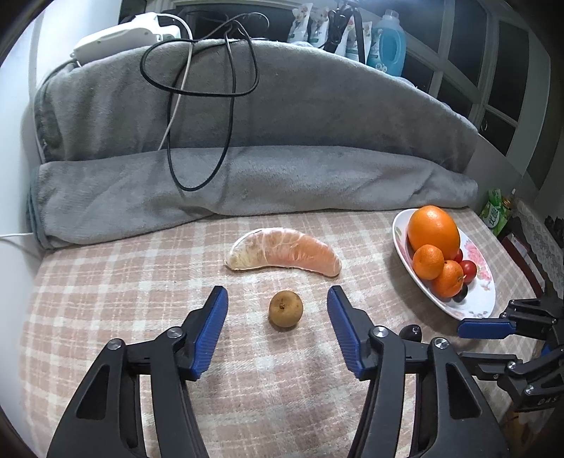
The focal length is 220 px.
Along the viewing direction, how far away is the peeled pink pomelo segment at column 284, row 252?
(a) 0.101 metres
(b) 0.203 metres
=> b
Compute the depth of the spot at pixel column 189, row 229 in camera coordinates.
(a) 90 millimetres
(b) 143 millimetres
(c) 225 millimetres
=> c
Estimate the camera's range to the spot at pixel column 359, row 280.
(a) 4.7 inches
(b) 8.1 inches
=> b
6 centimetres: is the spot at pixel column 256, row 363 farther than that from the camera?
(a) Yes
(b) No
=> a
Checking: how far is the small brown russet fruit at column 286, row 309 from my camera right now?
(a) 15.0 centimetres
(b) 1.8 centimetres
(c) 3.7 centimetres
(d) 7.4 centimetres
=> a
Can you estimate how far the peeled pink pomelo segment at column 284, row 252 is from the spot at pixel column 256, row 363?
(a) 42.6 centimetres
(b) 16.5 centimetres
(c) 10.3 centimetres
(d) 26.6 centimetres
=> c
